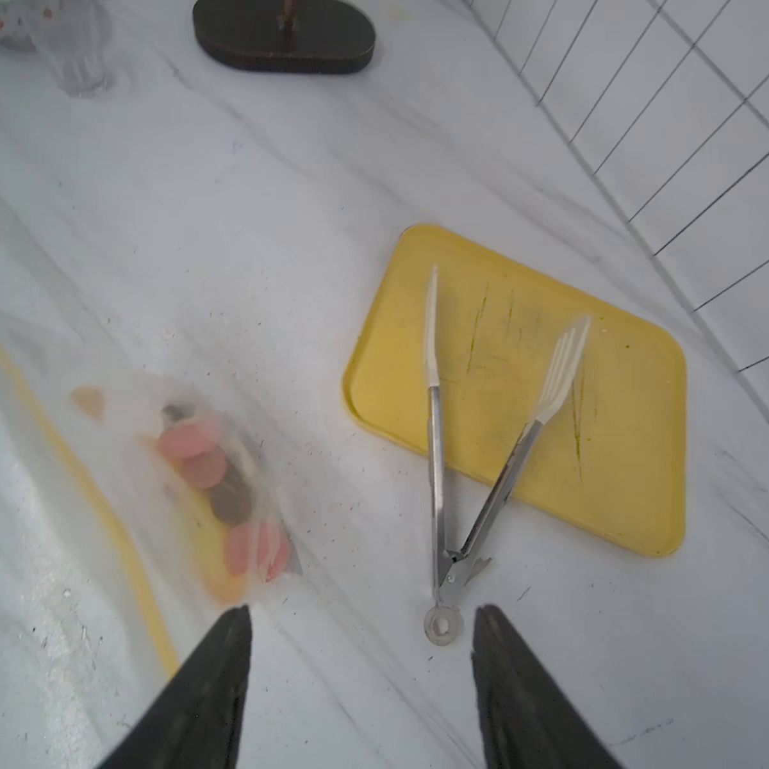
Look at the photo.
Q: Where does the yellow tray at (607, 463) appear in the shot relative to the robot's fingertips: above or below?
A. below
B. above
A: B
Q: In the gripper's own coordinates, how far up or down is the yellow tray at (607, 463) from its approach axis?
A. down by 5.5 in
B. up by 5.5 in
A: A
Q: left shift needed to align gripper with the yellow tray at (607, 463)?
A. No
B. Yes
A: A
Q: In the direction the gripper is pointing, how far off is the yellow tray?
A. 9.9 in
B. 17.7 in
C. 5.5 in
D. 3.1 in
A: A
